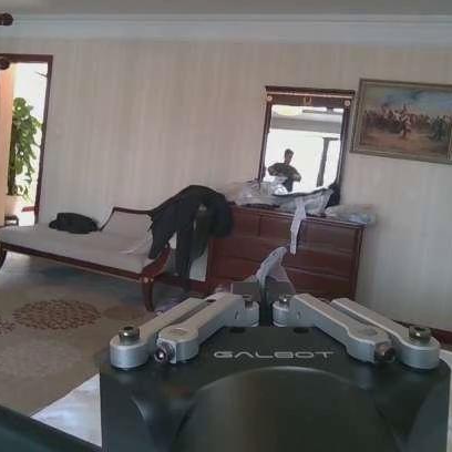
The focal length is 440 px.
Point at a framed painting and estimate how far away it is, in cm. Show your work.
Position in the image: (406, 120)
Endpoints: (404, 157), (413, 84)
Apparent size = √((413 − 404)² + (157 − 84)²) = 74 px
Physical size ≈ 59.1 cm
Distance from the camera = focal length × physical size ÷ apparent size = 440 × 59.1 ÷ 74 = 351.4 cm
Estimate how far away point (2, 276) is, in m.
3.74
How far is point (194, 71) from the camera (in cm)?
405.1
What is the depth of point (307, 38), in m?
3.72
